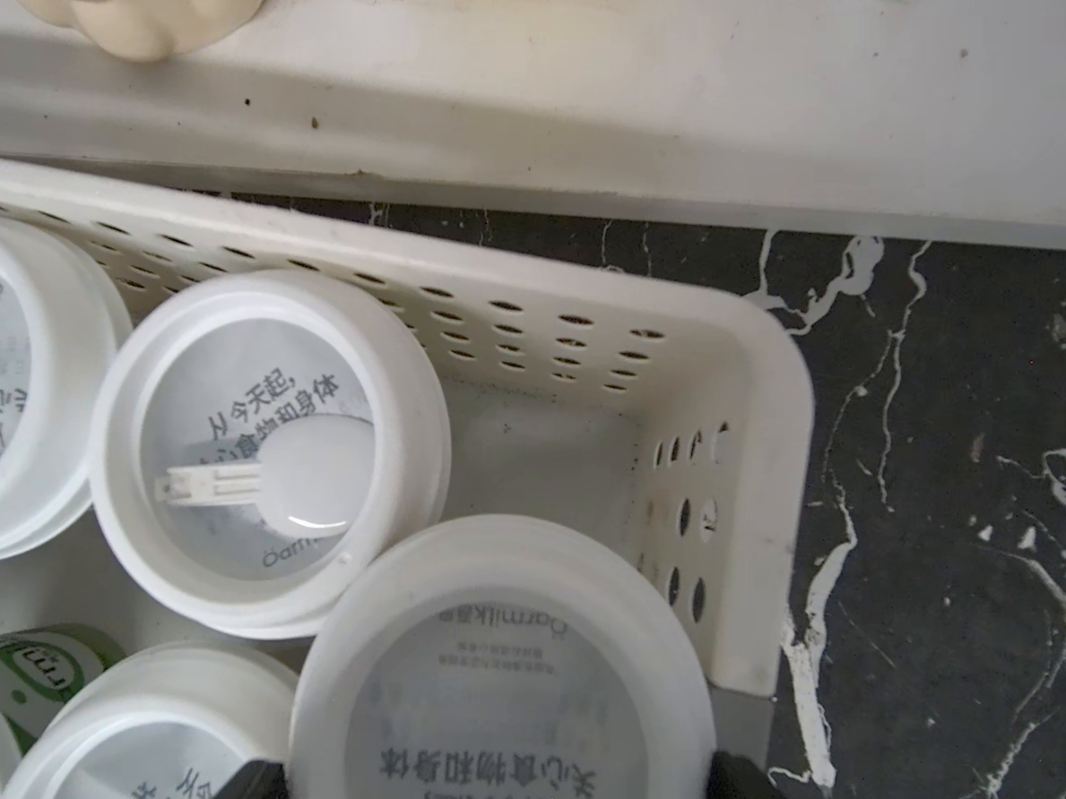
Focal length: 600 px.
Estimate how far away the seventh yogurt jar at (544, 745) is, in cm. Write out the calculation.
Actual size ~ 5.9 cm
Opposite edges: (288, 745), (715, 745)
Apparent size = 715 - 288 = 427 px
Depth = focal length * actual size / apparent size = 600 * 5.9 / 427 = 8.3 cm
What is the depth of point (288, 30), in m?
0.190
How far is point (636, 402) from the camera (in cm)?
17.6
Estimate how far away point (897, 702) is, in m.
0.180
